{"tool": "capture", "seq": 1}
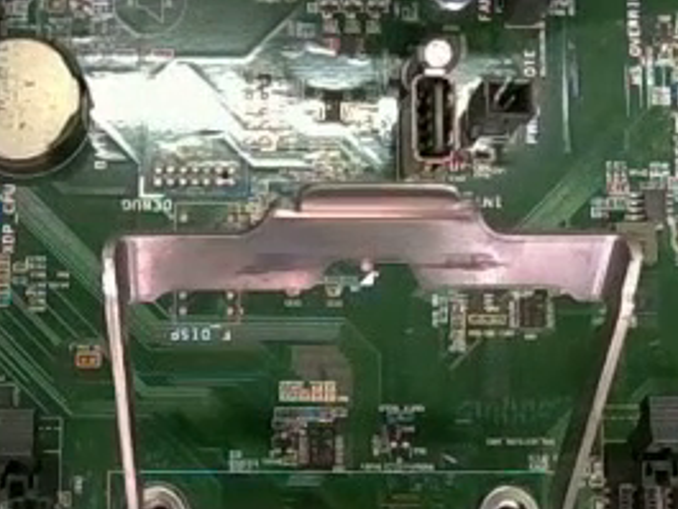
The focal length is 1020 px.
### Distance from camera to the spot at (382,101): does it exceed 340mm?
no

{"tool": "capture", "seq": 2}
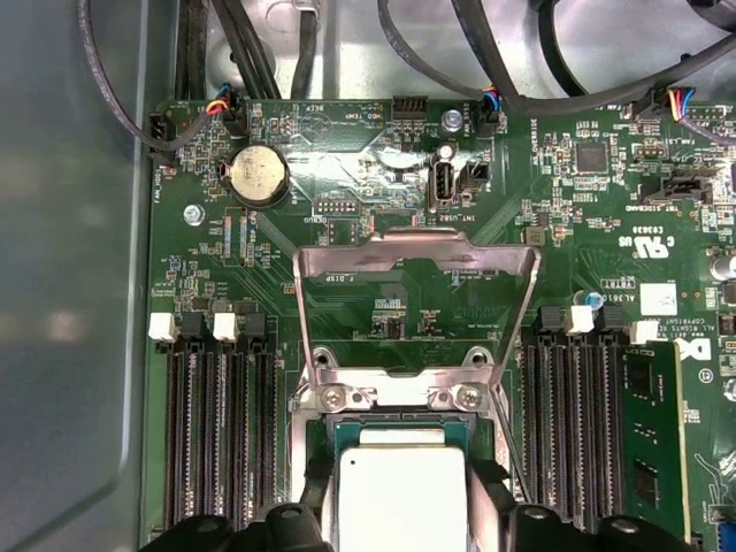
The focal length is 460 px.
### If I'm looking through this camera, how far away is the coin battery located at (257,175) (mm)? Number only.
161

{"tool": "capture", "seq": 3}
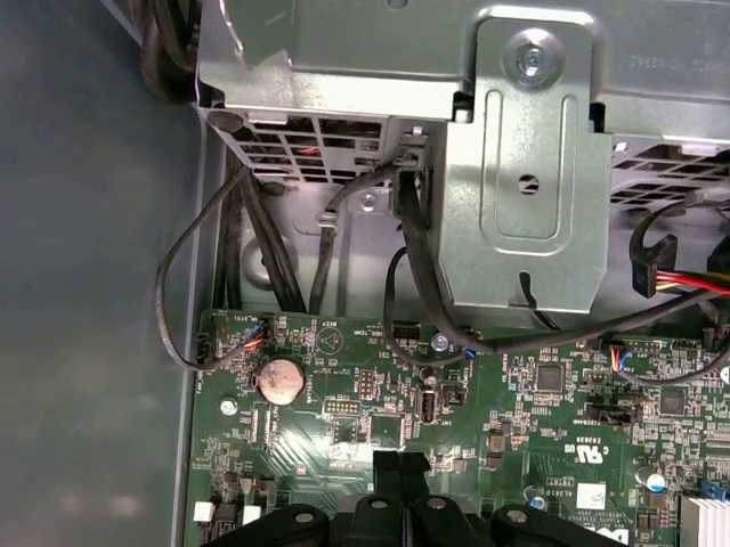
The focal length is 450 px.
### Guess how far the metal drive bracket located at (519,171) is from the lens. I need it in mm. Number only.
128

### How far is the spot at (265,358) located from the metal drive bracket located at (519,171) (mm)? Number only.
136

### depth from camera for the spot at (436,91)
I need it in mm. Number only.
131

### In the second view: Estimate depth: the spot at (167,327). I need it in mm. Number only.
145

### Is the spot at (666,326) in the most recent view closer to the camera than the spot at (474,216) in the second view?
no

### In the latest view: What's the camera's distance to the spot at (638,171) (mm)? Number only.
165

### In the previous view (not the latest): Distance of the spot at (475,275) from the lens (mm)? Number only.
165

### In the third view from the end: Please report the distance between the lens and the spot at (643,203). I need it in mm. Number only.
172

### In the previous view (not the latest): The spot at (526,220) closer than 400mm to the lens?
yes

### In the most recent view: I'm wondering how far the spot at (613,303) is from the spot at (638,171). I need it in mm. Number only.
81

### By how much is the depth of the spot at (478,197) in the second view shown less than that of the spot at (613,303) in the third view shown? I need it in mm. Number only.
56

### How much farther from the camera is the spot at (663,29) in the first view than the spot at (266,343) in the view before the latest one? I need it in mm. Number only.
27

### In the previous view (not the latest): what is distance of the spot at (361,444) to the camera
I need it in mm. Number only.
153

